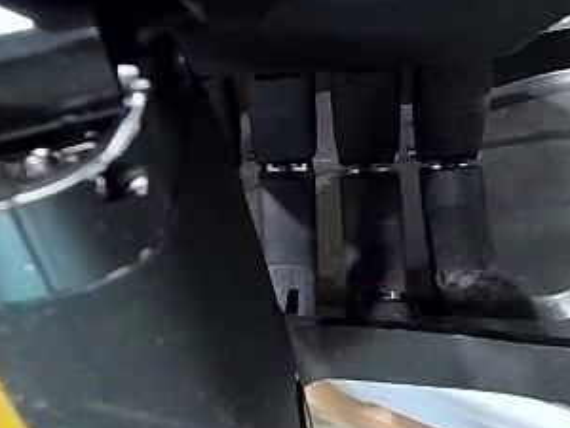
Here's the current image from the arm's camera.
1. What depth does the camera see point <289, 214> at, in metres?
Roughly 0.135 metres from the viewpoint.
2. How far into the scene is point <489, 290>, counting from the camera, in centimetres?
12.1 centimetres or so.
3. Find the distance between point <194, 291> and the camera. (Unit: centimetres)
It's roughly 6.2 centimetres from the lens.
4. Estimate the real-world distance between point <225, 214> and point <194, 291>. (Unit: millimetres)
About 11 millimetres.
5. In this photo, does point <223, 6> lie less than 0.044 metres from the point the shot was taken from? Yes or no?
no
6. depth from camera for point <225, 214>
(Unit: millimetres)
Approximately 69 millimetres.
